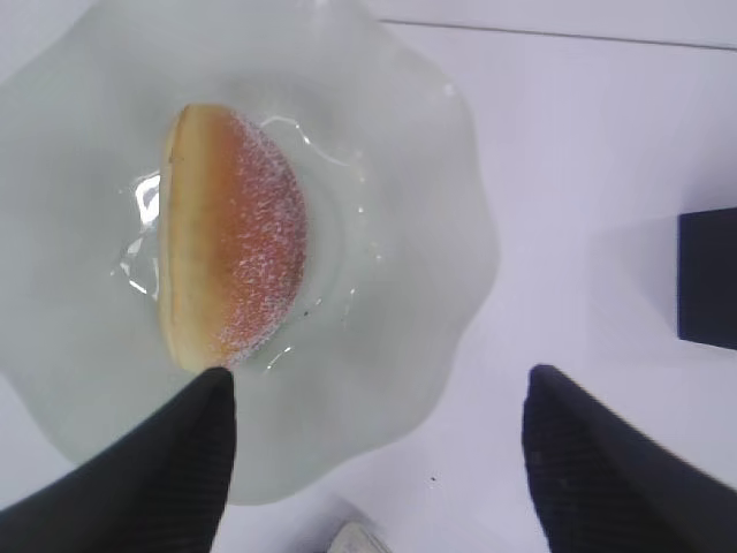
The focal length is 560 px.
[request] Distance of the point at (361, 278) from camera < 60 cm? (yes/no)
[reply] yes
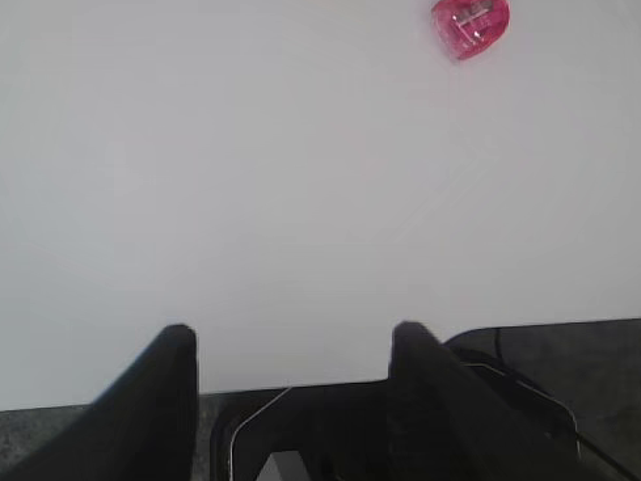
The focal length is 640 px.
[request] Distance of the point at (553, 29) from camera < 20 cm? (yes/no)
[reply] no
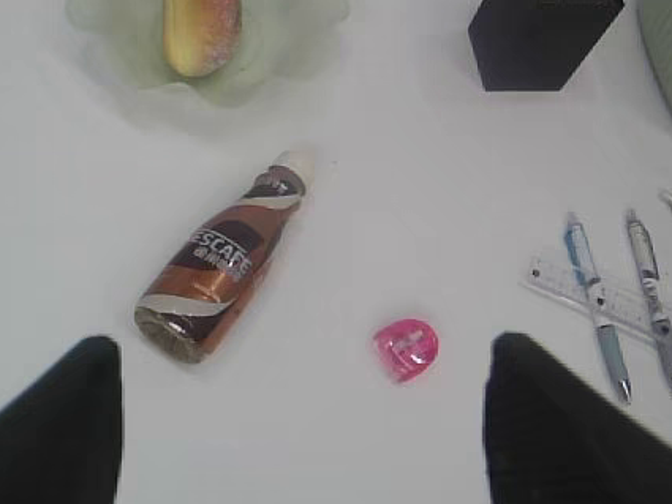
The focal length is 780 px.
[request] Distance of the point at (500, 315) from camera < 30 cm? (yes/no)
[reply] no
